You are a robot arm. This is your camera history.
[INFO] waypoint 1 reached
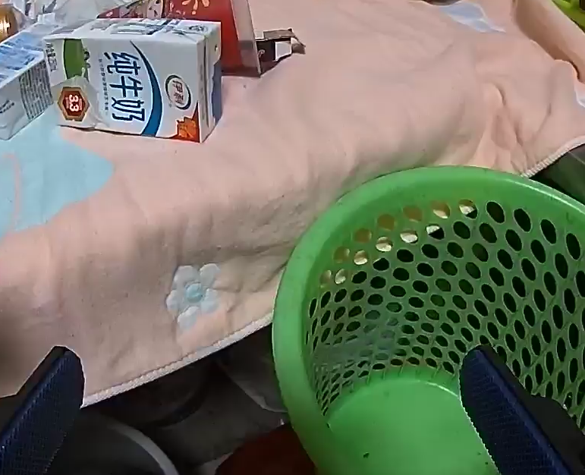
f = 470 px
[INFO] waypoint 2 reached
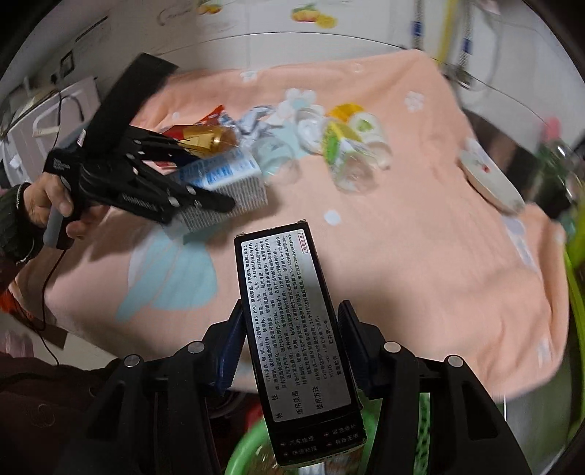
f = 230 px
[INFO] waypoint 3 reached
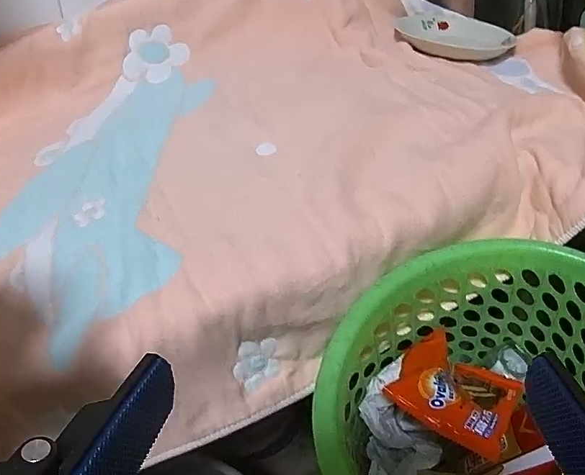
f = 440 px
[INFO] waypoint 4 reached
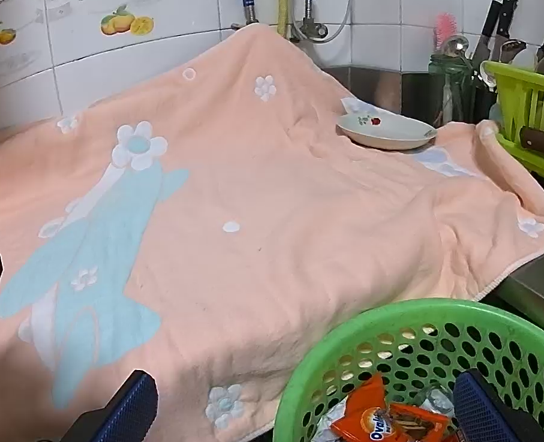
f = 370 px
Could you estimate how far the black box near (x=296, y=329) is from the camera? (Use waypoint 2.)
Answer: 0.098 m
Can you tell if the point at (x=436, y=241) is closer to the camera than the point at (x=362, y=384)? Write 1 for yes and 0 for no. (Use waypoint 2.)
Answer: 0
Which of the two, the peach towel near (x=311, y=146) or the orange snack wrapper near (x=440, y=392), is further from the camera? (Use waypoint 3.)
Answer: the peach towel
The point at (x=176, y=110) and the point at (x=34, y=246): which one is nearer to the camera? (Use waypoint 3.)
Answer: the point at (x=34, y=246)
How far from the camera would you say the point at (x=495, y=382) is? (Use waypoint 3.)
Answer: 0.304 m
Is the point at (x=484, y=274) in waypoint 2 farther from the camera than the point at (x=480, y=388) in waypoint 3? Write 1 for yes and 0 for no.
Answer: 0
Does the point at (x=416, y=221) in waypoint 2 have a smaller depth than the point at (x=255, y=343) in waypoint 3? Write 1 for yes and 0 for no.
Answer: 1
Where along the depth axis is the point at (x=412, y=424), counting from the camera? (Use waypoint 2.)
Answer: 0.040 m
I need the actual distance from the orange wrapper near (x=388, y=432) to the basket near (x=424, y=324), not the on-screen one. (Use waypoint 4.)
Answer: 0.121 m
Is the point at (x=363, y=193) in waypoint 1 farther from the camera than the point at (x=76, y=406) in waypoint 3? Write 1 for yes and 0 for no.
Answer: 1
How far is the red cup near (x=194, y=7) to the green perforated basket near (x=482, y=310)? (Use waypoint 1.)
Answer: 0.339 m
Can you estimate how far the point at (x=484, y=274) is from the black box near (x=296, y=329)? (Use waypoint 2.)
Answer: 0.236 m
